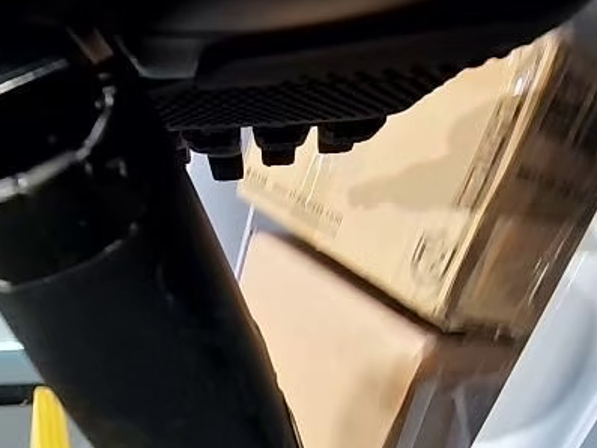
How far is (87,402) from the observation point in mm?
56

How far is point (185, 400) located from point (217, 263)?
0.77 inches

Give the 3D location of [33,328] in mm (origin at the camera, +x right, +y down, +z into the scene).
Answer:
(-32, 13, 51)

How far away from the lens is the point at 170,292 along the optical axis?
0.05m

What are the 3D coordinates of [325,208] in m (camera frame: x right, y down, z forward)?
(0.018, -0.010, 0.328)

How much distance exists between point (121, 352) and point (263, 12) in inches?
1.65

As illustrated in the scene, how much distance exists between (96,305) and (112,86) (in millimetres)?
25

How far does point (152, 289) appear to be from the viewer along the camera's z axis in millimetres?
53

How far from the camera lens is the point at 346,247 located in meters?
0.30

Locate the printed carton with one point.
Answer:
(462, 170)

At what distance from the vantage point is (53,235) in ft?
0.15

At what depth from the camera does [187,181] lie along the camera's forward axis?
5.9 cm

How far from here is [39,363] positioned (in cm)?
5.4

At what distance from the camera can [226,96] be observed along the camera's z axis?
0.209 feet

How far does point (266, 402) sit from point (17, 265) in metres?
0.04
